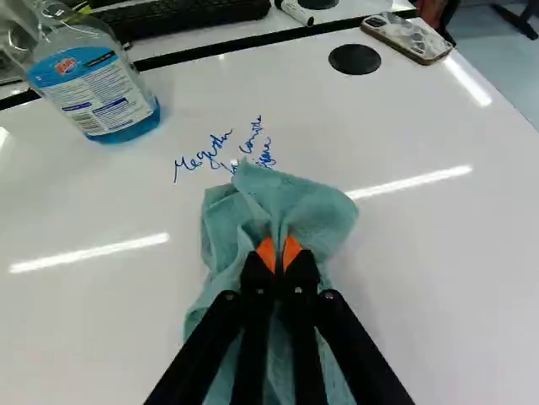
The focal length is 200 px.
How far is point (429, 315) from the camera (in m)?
0.19
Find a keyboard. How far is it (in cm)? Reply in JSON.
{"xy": [184, 18], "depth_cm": 39.1}
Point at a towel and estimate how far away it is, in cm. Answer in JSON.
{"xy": [295, 202], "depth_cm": 17.6}
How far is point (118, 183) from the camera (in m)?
0.27
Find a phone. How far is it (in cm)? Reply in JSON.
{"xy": [408, 38], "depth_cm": 35.4}
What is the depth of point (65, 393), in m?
0.17
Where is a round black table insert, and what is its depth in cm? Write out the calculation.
Position in the image: (355, 60)
Endpoints: (328, 59), (381, 59)
Span in pixels = 381 − 328 = 53 px
Real span ≈ 9.1 cm
Distance = focal length × real span ÷ span in pixels = 200 × 9.1 ÷ 53 = 34.3 cm
